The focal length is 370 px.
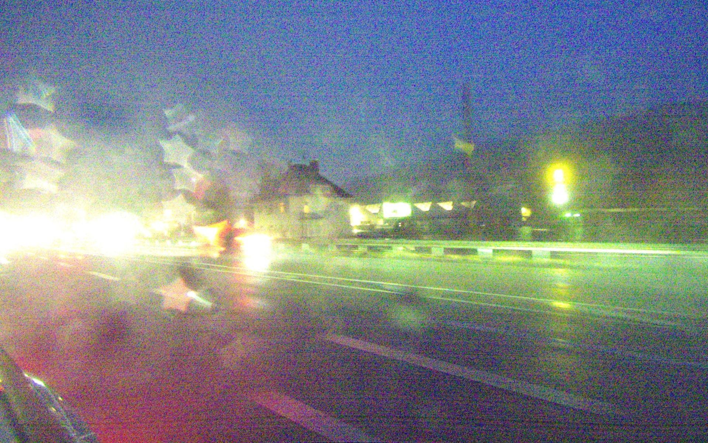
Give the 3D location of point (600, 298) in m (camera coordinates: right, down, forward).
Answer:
(4.84, 1.46, 7.08)

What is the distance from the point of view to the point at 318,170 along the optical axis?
68933mm

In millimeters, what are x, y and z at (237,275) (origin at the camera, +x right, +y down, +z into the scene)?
(-3516, 1692, 11683)

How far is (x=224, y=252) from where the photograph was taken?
17.8 meters

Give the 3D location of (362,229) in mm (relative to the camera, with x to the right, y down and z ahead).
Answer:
(2963, 1861, 77931)

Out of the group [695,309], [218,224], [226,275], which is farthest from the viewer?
[218,224]

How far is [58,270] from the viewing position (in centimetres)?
1406

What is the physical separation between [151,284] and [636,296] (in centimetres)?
1146

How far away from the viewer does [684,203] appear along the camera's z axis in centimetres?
4022

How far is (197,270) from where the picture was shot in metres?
13.0

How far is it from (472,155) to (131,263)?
19518 millimetres

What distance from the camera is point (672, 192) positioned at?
134 feet

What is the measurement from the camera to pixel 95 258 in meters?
20.3

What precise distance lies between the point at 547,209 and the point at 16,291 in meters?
47.5

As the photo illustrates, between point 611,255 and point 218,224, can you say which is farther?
point 218,224

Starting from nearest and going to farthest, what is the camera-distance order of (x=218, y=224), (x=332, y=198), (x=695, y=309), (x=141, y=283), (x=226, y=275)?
(x=695, y=309) → (x=141, y=283) → (x=226, y=275) → (x=332, y=198) → (x=218, y=224)

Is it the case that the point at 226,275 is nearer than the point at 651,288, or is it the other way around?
the point at 651,288

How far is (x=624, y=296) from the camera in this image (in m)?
7.29

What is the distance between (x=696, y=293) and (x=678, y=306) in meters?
1.75

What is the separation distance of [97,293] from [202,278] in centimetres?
275

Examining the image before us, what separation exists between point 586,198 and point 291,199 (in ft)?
130

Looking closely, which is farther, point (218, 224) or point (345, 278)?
point (218, 224)

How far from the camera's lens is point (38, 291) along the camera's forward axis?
9349 mm
